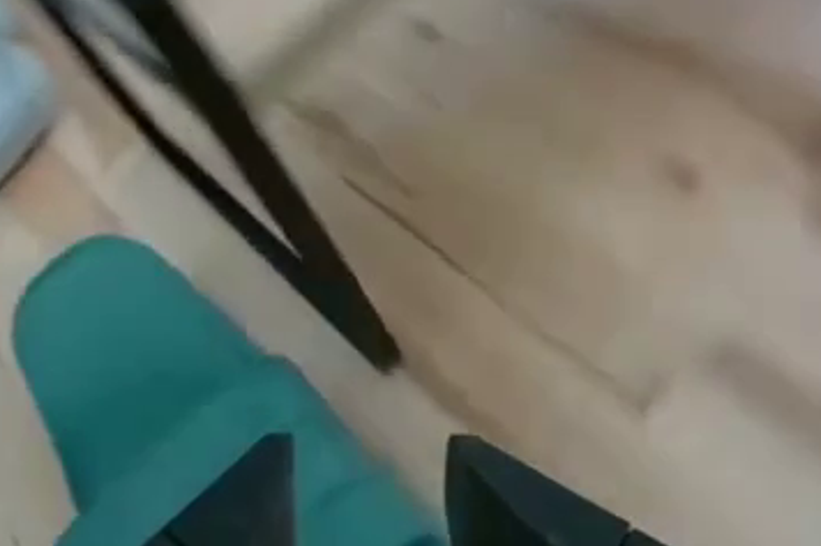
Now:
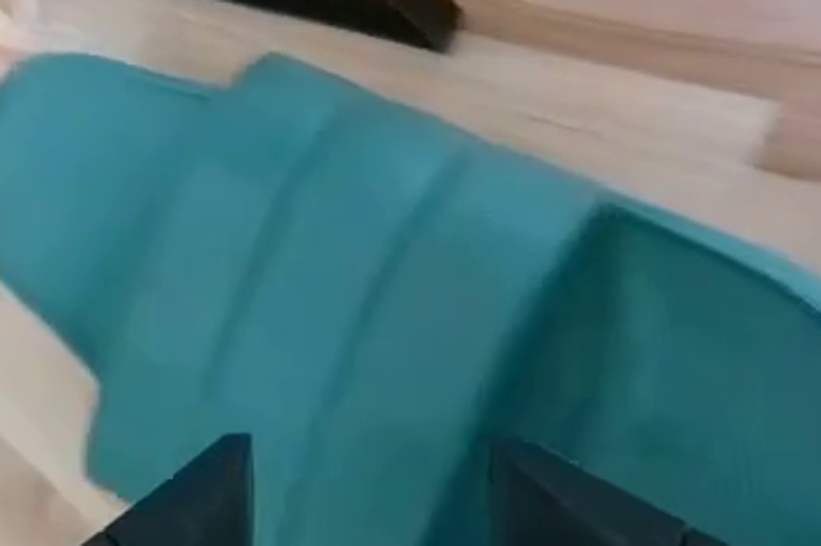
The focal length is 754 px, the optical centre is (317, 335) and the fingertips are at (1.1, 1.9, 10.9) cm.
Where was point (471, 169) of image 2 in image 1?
[356, 489]
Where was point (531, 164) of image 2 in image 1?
[393, 496]
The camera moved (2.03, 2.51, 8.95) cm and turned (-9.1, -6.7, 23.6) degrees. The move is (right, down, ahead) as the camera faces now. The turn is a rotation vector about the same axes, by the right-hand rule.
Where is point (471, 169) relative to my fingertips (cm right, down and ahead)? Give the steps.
Same point in image 1: (356, 489)
Lens distortion: small
Corrected for the turn = (356, 489) rotated by (9.1, 6.7, -23.6) degrees = (476, 326)
Parallax in y = 326 - 169 = 157 px
Pixels from centre = 326 - 335 = -9 px
Depth = (focal length * move down - pixels from centre * move ahead) / parallax = (754 * 2.51 - (-9) * 8.95) / 157 = (1892.54 - (-80.55)) / 157 = 1973.09 / 157 = 12.6 cm
Right of the camera = (x - centre x) * depth / focal length = (471 - 317) * 12.6 / 754 = 2.6 cm
Down from the camera = (y - centre y) * depth / focal length = (169 - 335) * 12.6 / 754 = -2.8 cm
From the fingertips = (right, down, depth) - fingertips = (2.6, -2.8, 12.6) - (1.1, 1.9, 10.9) = (1.5, -4.7, 1.7) cm
Would the fingertips close on that exact spot? no
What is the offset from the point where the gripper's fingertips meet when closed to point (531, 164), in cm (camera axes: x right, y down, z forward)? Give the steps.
Same point in image 1: (393, 496)
Lens distortion: small
Corrected for the turn = (393, 496) rotated by (9.1, 6.7, -23.6) degrees = (514, 317)
Parallax in y = 317 - 164 = 153 px
Pixels from centre = 317 - 335 = -18 px
Depth = (focal length * move down - pixels from centre * move ahead) / parallax = (754 * 2.51 - (-18) * 8.95) / 153 = (1892.54 - (-161.1)) / 153 = 2053.64 / 153 = 13.4 cm
Right of the camera = (x - centre x) * depth / focal length = (531 - 317) * 13.4 / 754 = 3.8 cm
Down from the camera = (y - centre y) * depth / focal length = (164 - 335) * 13.4 / 754 = -3.0 cm
From the fingertips = (right, down, depth) - fingertips = (3.8, -3.0, 13.4) - (1.1, 1.9, 10.9) = (2.7, -4.9, 2.5) cm
Would the fingertips close on that exact spot? no
